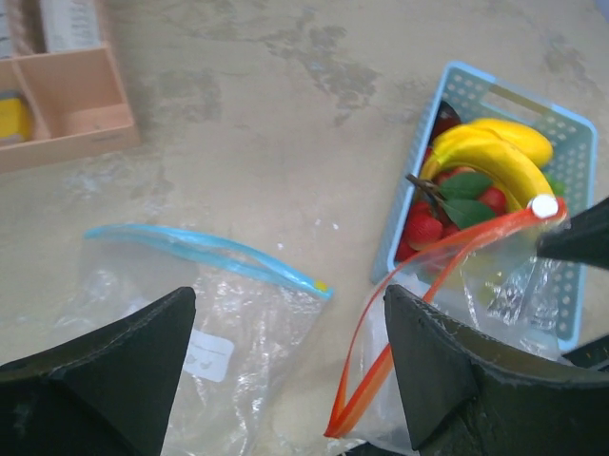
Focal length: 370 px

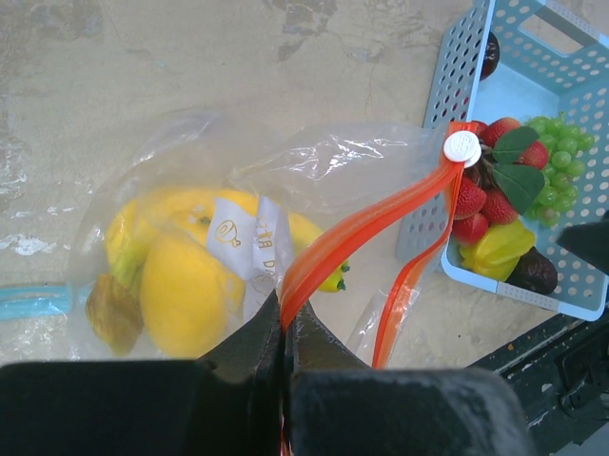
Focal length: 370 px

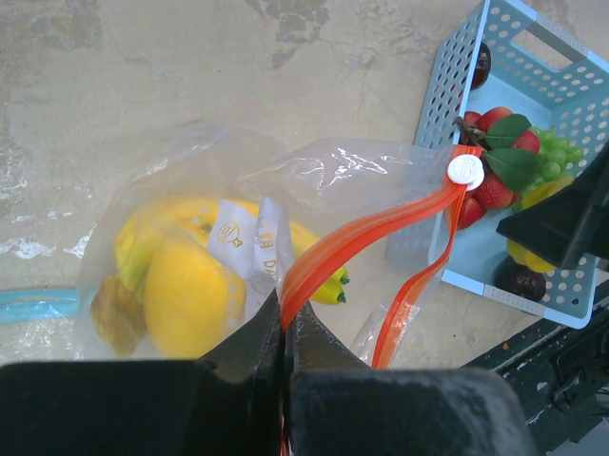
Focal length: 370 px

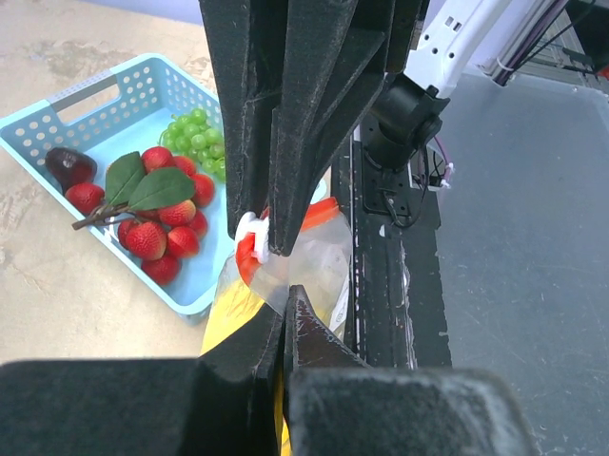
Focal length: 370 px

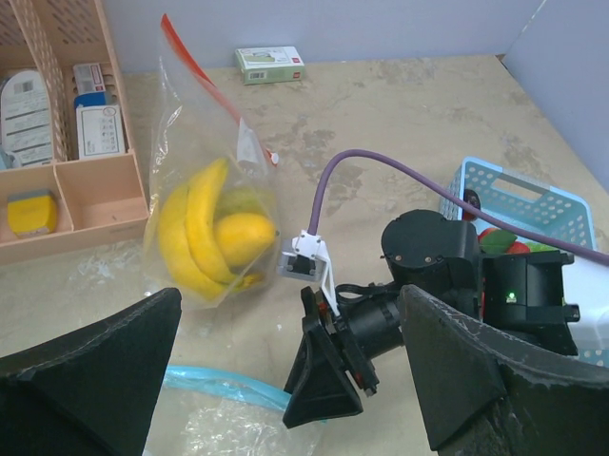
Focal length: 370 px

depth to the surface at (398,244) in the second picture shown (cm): 37.9
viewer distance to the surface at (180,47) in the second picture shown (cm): 31.8
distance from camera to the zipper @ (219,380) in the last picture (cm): 41.2
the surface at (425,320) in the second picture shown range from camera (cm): 39.2
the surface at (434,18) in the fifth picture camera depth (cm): 73.9
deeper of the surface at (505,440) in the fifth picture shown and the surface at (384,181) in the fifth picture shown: surface at (384,181) in the fifth picture shown
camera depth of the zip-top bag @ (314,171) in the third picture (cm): 36.1
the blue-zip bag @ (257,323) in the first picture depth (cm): 39.5
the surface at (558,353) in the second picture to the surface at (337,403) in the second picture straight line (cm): 54.0
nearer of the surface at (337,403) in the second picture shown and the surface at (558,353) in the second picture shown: surface at (337,403) in the second picture shown
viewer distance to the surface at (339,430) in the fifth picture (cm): 41.4
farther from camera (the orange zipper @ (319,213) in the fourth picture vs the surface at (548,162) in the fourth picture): surface at (548,162) in the fourth picture
